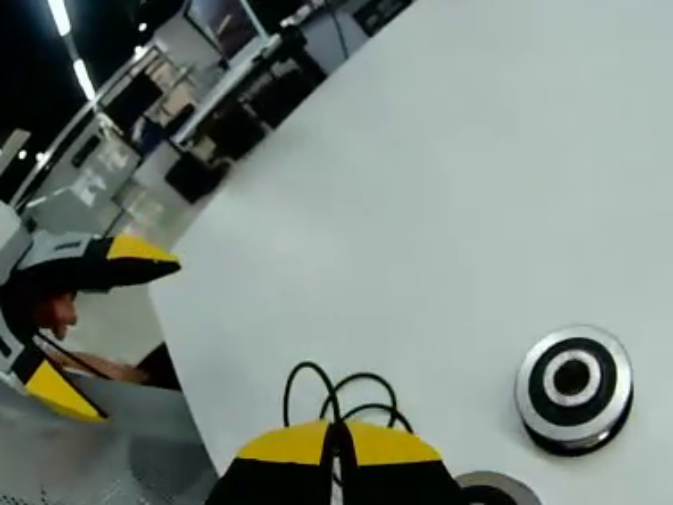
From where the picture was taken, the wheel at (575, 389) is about 9.7 cm away.
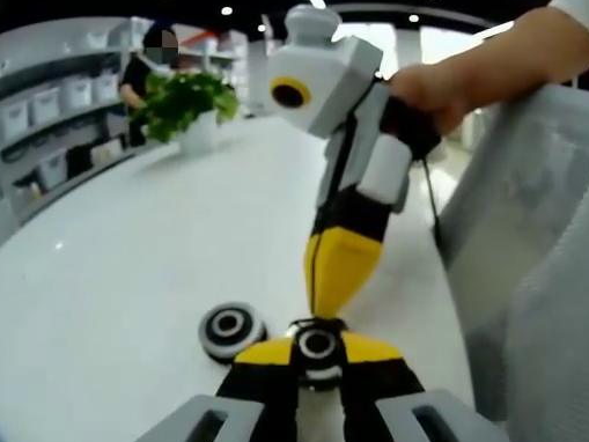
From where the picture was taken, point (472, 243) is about 19.2 cm away.
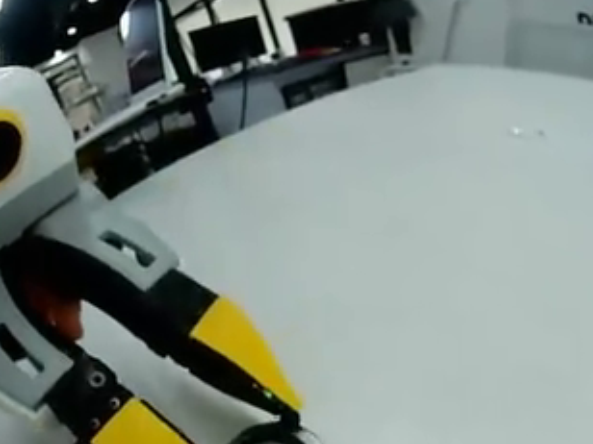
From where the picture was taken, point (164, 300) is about 13.3 cm away.
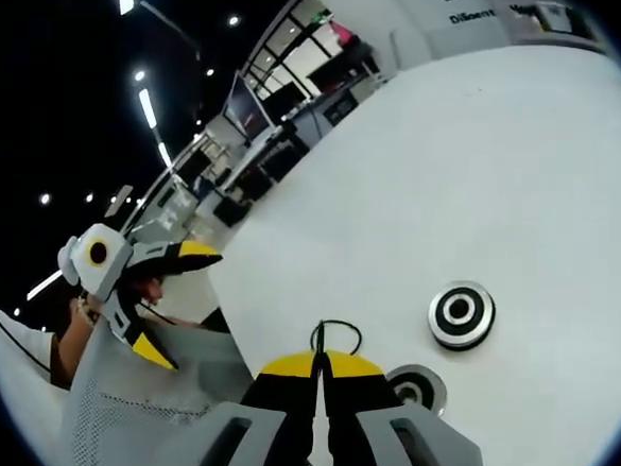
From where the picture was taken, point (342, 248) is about 24.5 cm away.
